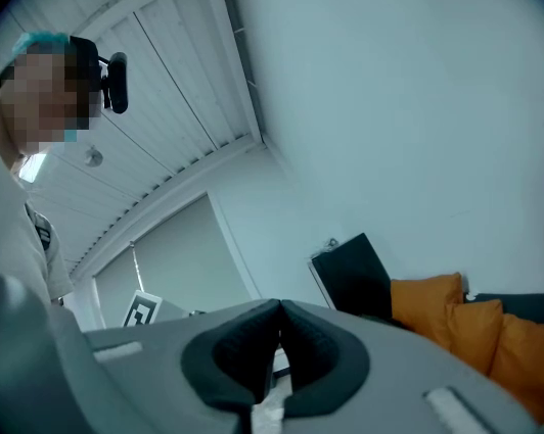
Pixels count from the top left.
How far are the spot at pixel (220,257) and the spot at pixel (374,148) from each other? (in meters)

2.1 m

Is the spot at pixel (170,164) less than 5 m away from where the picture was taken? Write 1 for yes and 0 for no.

1

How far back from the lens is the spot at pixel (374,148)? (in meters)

0.6 m

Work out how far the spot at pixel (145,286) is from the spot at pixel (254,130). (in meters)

3.2 m

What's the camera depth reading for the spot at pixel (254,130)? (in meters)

2.1 m

